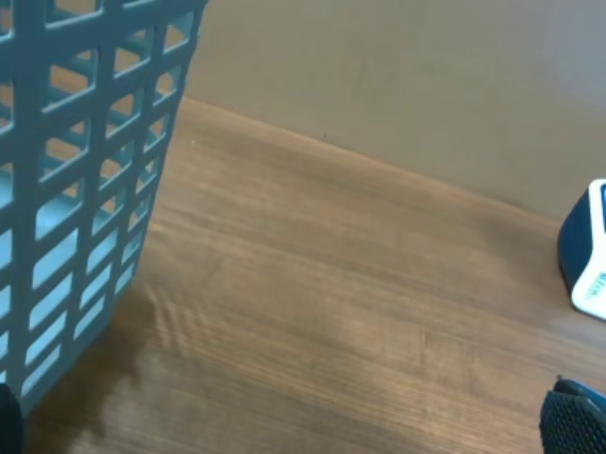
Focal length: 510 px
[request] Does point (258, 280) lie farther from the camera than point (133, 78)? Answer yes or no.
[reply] yes
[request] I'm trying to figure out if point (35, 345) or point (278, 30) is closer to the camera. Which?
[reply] point (35, 345)
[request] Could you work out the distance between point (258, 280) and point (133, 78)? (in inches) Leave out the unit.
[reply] 8.8
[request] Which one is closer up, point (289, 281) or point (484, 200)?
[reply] point (289, 281)
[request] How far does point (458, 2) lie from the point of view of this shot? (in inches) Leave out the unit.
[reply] 20.4
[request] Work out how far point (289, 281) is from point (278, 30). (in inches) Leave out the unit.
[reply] 12.2
